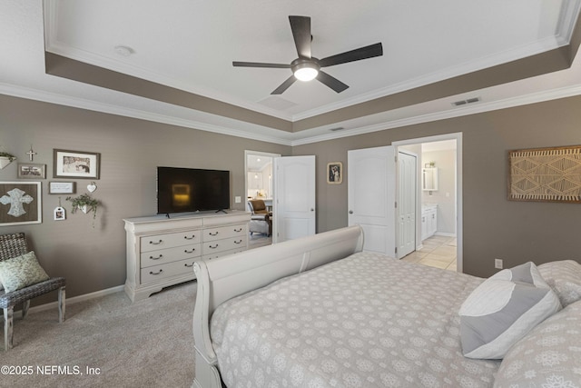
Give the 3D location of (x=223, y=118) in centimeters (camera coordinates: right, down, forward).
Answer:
(-104, -118, 371)

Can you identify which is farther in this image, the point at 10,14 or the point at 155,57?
the point at 155,57

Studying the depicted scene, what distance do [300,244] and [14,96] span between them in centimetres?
348

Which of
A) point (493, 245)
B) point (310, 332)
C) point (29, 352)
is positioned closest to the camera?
point (310, 332)

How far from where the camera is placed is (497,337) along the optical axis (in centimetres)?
100

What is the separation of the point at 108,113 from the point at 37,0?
190 cm

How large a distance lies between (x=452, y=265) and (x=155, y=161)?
17.0ft

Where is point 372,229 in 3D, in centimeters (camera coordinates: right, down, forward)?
(146, 63, 423)

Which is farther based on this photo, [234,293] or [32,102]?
[32,102]

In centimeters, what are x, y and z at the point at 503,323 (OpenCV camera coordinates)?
(91, 55, 101)

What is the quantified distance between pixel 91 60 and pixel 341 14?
8.23ft

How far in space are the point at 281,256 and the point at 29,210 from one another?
2970 mm

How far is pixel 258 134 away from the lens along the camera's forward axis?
187 inches

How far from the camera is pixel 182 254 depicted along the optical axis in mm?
3309

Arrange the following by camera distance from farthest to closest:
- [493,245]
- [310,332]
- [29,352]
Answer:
1. [493,245]
2. [29,352]
3. [310,332]

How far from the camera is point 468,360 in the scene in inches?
39.7

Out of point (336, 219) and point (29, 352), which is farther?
point (336, 219)

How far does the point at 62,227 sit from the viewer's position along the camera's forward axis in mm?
2857

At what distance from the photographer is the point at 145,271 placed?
3.00m

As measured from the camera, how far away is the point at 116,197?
3217 millimetres

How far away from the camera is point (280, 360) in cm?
102

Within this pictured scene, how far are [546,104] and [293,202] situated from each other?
3918mm

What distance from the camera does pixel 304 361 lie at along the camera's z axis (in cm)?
98
